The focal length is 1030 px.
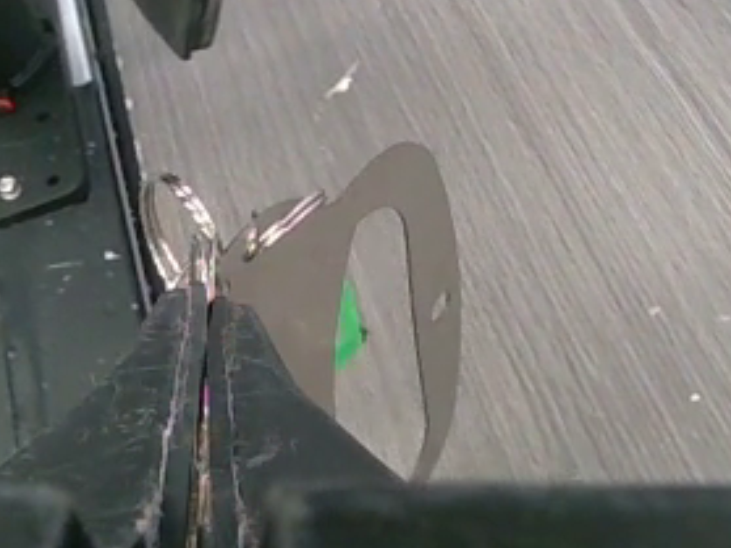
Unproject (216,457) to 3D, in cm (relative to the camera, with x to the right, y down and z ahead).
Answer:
(-1.3, 1.6, 8.8)

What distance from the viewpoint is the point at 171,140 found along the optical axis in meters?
0.465

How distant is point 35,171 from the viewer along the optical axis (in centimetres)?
45.7

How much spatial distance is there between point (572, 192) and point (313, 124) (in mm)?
116

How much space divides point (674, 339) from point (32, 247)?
26.6 cm

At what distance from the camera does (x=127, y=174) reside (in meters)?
0.461

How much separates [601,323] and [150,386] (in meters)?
0.305

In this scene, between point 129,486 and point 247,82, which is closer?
point 129,486

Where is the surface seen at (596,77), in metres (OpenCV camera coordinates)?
(0.096, -0.083, 0.442)

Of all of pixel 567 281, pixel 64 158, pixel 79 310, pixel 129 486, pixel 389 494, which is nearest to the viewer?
pixel 389 494

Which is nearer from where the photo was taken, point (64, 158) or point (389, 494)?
point (389, 494)

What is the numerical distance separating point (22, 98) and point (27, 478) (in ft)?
1.428

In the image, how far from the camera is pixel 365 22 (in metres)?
0.479

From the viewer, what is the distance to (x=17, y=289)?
1.429ft

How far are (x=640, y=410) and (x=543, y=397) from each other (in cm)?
3.2

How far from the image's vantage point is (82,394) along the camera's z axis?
407 millimetres

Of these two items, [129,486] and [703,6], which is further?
[703,6]

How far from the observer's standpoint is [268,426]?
0.095 meters

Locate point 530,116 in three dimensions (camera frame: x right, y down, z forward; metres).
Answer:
(0.068, -0.066, 0.438)

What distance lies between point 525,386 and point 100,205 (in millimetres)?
200

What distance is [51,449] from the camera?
8.7 centimetres

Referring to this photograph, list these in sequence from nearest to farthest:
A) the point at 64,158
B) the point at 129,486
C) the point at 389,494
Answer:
1. the point at 389,494
2. the point at 129,486
3. the point at 64,158

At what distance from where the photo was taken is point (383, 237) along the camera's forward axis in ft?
1.382
